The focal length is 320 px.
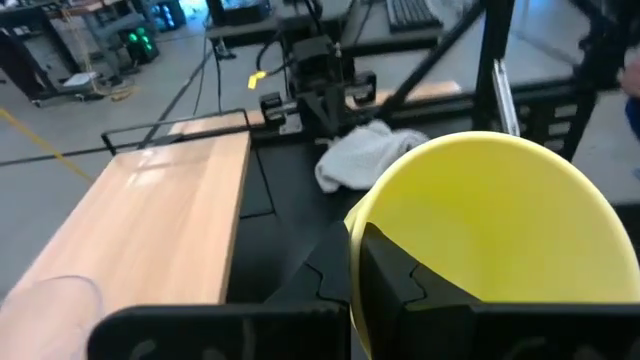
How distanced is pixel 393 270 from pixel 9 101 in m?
5.498

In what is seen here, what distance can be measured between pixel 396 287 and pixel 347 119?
0.662 metres

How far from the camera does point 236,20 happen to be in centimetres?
104.2

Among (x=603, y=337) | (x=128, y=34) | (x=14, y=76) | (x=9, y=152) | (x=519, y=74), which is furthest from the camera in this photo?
(x=128, y=34)

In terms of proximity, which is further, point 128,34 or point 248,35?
point 128,34

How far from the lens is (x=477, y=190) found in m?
0.128

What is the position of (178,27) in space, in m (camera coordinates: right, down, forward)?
(-2.258, -2.436, 5.020)

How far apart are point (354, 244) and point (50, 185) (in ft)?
9.862

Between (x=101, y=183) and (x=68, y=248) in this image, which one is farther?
(x=101, y=183)

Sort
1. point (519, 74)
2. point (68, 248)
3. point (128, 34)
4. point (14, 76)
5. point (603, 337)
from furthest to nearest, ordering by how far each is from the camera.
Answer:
point (128, 34)
point (14, 76)
point (519, 74)
point (68, 248)
point (603, 337)

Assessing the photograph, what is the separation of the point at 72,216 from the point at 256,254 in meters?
0.227

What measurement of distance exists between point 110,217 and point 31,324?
12.1 cm

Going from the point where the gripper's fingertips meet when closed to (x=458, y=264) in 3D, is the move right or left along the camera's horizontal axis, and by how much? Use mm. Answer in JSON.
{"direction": "right", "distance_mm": 50}

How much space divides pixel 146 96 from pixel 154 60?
135.3 centimetres

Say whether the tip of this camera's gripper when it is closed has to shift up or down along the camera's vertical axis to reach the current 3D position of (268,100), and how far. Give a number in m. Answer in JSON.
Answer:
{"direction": "up", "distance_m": 0.143}

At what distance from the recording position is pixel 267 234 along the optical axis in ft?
1.642

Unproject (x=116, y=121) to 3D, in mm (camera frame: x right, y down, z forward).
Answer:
(-1971, -588, 3064)

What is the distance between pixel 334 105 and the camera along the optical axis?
1.539 ft

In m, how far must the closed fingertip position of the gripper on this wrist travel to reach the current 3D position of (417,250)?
0.045

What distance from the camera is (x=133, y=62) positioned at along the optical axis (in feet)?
14.249

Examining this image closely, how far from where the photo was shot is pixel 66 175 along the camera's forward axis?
7.930 ft

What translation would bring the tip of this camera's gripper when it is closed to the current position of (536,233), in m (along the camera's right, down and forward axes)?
(0.071, 0.000, 0.012)

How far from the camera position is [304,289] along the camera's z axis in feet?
0.205

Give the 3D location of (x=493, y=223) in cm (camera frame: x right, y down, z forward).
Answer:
(7.0, 1.7, 13.3)

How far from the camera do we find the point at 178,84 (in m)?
3.576

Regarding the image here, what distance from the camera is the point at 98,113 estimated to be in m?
3.284

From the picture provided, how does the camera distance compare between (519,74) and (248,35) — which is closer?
(248,35)
